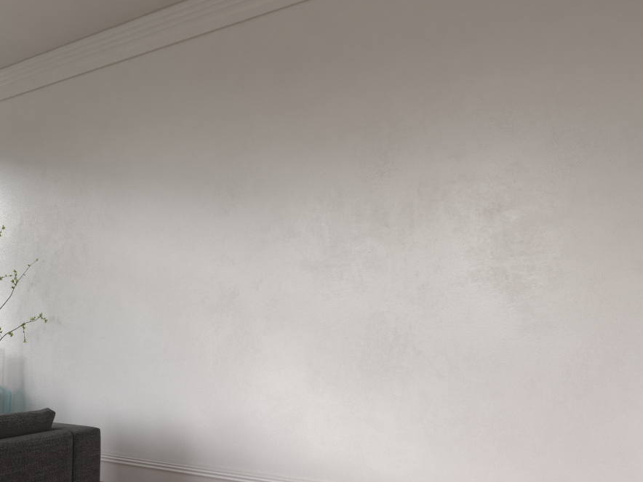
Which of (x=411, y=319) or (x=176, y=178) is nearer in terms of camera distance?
(x=411, y=319)

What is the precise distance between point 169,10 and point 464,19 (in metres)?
2.68

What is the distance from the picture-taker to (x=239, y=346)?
15.7 ft

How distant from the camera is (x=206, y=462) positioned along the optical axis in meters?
4.84

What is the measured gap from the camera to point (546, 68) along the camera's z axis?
12.4 feet

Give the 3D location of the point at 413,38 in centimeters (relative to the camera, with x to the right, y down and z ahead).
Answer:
(61, -134, 426)

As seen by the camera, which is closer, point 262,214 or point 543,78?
point 543,78

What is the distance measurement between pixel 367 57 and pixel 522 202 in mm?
1500

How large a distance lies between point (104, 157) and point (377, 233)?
9.49ft

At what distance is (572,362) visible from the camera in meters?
3.53

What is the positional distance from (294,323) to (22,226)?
3399 millimetres

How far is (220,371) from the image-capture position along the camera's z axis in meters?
4.86

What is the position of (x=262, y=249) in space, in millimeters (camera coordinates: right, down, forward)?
(-431, 65, 4757)

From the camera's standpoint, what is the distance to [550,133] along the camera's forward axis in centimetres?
372

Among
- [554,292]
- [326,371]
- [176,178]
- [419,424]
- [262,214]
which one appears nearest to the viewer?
[554,292]

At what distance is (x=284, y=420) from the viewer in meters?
4.50

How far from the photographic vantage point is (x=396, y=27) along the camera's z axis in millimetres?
4332

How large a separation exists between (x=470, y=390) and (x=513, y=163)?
1.37 m

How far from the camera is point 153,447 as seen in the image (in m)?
5.15

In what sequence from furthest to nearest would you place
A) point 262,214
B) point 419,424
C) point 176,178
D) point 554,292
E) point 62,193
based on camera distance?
point 62,193 > point 176,178 > point 262,214 > point 419,424 > point 554,292

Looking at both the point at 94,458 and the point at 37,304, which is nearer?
the point at 94,458

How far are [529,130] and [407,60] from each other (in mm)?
973

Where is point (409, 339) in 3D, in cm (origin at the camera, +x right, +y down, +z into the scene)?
(56, 62, 406)
